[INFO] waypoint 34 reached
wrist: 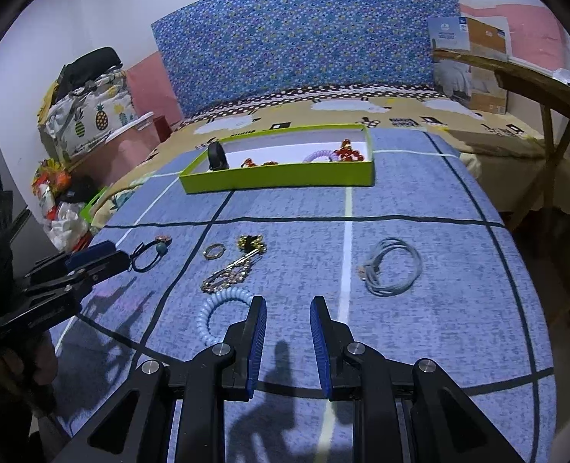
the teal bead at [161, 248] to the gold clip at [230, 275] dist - 4 inches
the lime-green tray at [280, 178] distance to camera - 12 inches
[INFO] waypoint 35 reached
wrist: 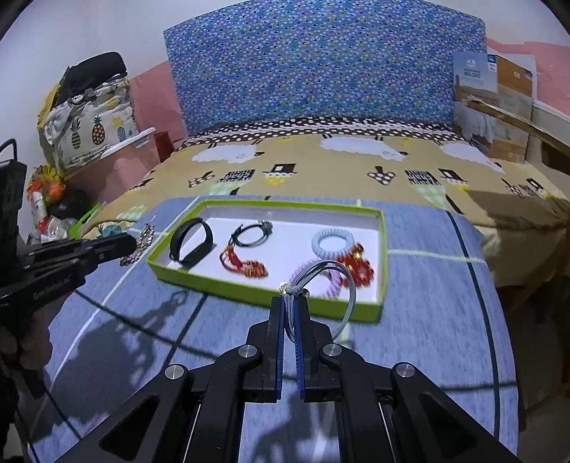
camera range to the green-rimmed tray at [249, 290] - 9 inches
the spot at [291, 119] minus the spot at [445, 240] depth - 39 inches
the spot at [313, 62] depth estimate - 41 inches
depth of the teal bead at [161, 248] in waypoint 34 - 10 inches
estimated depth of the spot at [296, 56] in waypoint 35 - 40 inches
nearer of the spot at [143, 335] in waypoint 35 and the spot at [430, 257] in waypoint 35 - the spot at [143, 335] in waypoint 35
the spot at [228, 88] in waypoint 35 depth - 47 inches
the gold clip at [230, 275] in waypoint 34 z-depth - 8 inches
